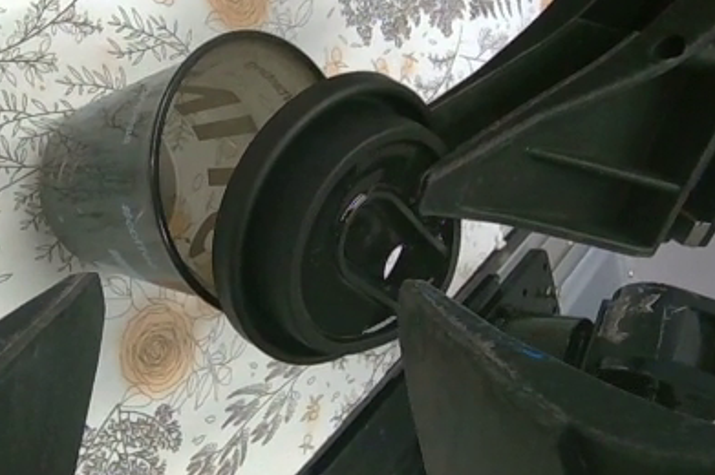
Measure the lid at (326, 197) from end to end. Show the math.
Physical span: about 7.7 cm
Edges: (306, 91), (355, 351)
Span in pixels = sqrt((355 - 306)^2 + (351 - 91)^2) = 265 px
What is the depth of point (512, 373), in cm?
9.3
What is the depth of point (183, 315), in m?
0.32
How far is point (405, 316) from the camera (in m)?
0.14
